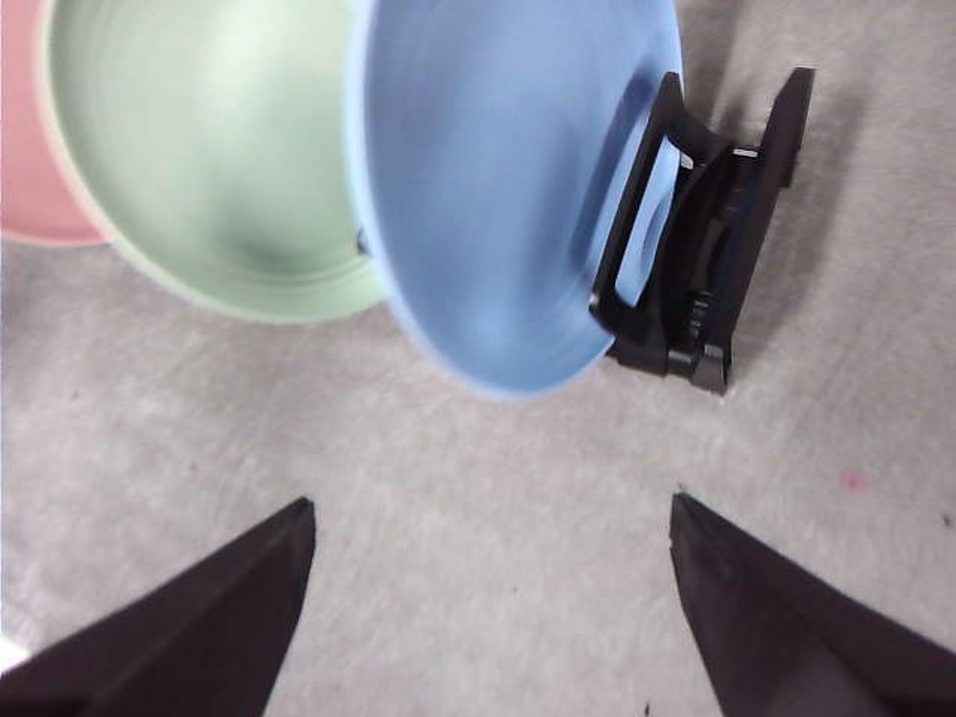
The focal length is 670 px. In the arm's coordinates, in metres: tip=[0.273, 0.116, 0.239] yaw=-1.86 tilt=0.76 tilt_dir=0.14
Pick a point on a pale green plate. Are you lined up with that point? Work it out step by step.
Pale green plate: at (194, 112)
Where the gripper would land if lowered vertically: (654, 550)
Gap right in the image ≈ -0.180 m
Gap up in the image ≈ 0.191 m
Image right, in the arm's axes = (cos(yaw), sin(yaw)) = (cos(-1.86), sin(-1.86)) = (-0.285, -0.958)
Image up, in the arm's axes = (-sin(yaw), cos(yaw)) = (0.958, -0.285)
Move = gap right × image right + gap up × image up = -0.180 × (-0.285, -0.958) + 0.191 × (0.958, -0.285) = (0.234, 0.118) m
Goal = tip + move = (0.273, 0.116) + (0.234, 0.118) = (0.507, 0.234) m
Length of the move = √(0.234² + 0.118²) = 0.262 m
Lined up (within 0.02 m)? 0.262 ≥ 0.02, so no
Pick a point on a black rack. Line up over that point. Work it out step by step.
Black rack: at (678, 327)
Where the gripper would land if lowered vertically: (654, 550)
Gap right in the image ≈ 0.021 m
Gap up in the image ≈ 0.098 m
Image right, in the arm's axes = (cos(yaw), sin(yaw)) = (cos(-1.86), sin(-1.86)) = (-0.285, -0.958)
Image up, in the arm's axes = (-sin(yaw), cos(yaw)) = (0.958, -0.285)
Move = gap right × image right + gap up × image up = 0.021 × (-0.285, -0.958) + 0.098 × (0.958, -0.285) = (0.088, -0.048) m
Goal = tip + move = (0.273, 0.116) + (0.088, -0.048) = (0.361, 0.068) m
Length of the move = √(0.088² + (-0.048)²) = 0.100 m
Lined up already (within 0.02 m)? 0.100 ≥ 0.02, so no
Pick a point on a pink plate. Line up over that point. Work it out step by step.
Pink plate: at (41, 212)
Where the gripper would land if lowered vertically: (654, 550)
Gap right in the image ≈ -0.327 m
Gap up in the image ≈ 0.185 m
Image right, in the arm's axes = (cos(yaw), sin(yaw)) = (cos(-1.86), sin(-1.86)) = (-0.285, -0.958)
Image up, in the arm's axes = (-sin(yaw), cos(yaw)) = (0.958, -0.285)
Move = gap right × image right + gap up × image up = -0.327 × (-0.285, -0.958) + 0.185 × (0.958, -0.285) = (0.270, 0.261) m
Goal = tip + move = (0.273, 0.116) + (0.270, 0.261) = (0.543, 0.377) m
Length of the move = √(0.270² + 0.261²) = 0.376 m
Lined up already (within 0.02 m)? 0.376 ≥ 0.02, so no
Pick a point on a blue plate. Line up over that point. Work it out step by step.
Blue plate: at (496, 112)
Where the gripper would land if lowered vertically: (654, 550)
Gap right in the image ≈ -0.028 m
Gap up in the image ≈ 0.145 m
Image right, in the arm's axes = (cos(yaw), sin(yaw)) = (cos(-1.86), sin(-1.86)) = (-0.285, -0.958)
Image up, in the arm's axes = (-sin(yaw), cos(yaw)) = (0.958, -0.285)
Move = gap right × image right + gap up × image up = -0.028 × (-0.285, -0.958) + 0.145 × (0.958, -0.285) = (0.147, -0.015) m
Goal = tip + move = (0.273, 0.116) + (0.147, -0.015) = (0.420, 0.101) m
Length of the move = √(0.147² + (-0.015)²) = 0.148 m
Lined up already (within 0.02 m)? 0.148 ≥ 0.02, so no
